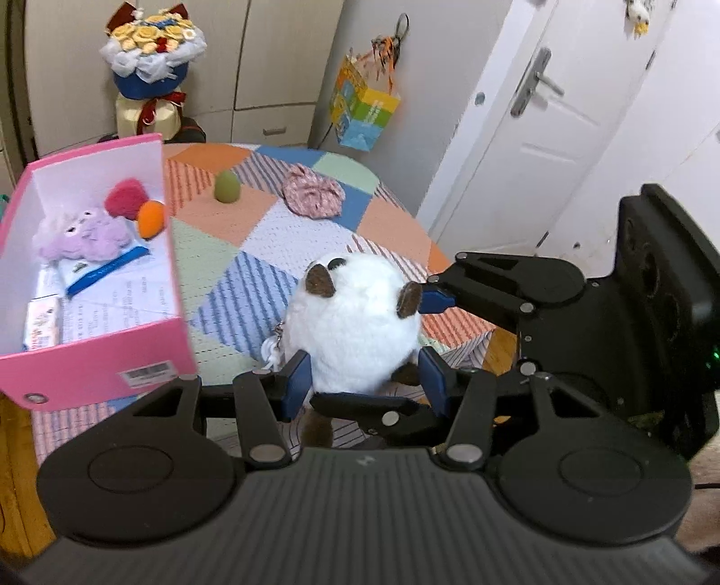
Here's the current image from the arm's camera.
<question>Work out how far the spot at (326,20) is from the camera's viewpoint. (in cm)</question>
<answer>The depth is 91.4 cm.</answer>
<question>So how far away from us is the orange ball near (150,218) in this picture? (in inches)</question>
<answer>13.8 in or so.</answer>
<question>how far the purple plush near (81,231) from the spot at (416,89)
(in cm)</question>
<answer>Roughly 83.7 cm.</answer>
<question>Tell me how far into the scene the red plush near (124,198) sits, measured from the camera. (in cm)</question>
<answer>34.2 cm, roughly.</answer>
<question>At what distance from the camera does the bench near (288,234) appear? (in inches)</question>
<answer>Approximately 17.6 in.</answer>
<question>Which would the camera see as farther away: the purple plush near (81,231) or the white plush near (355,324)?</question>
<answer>Looks like the purple plush.</answer>
